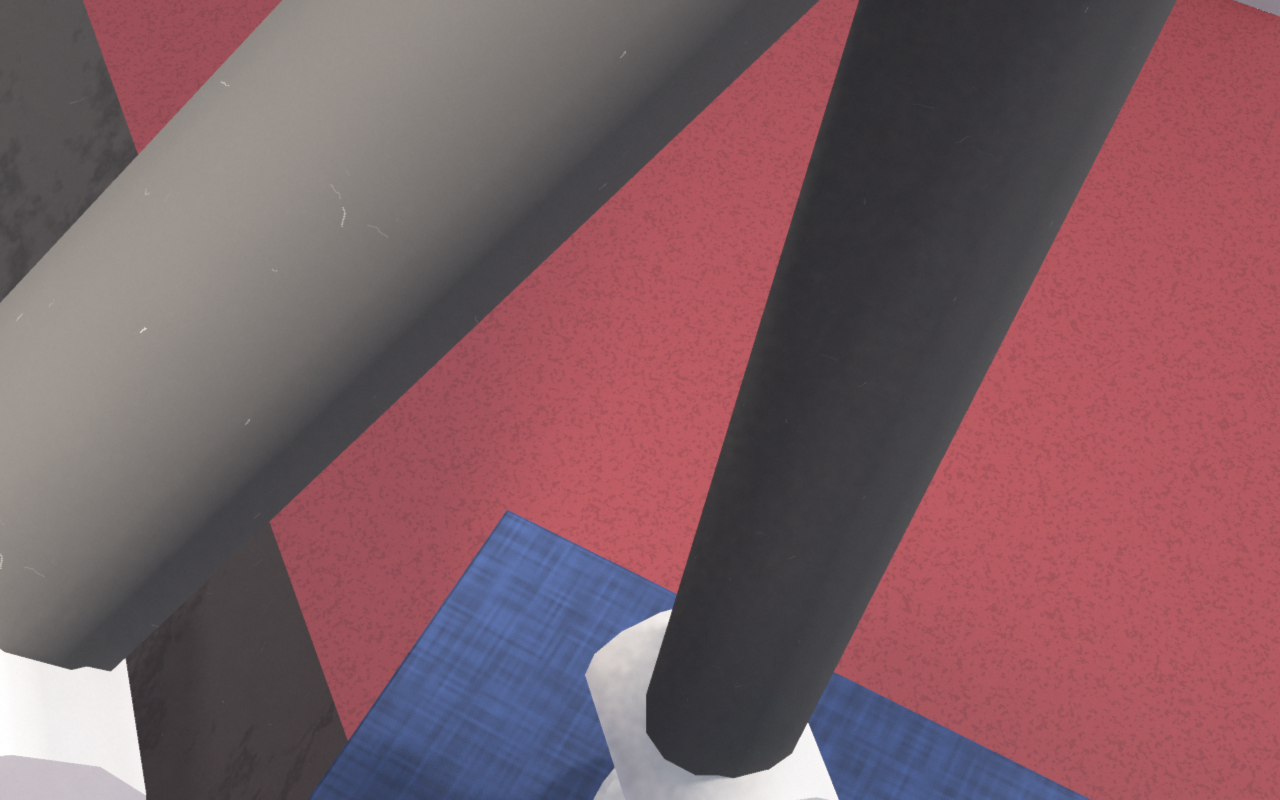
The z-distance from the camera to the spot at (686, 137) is 2.21 m.
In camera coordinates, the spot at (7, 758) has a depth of 0.25 m.
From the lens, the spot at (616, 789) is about 0.71 m away.
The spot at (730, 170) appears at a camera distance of 2.18 m.
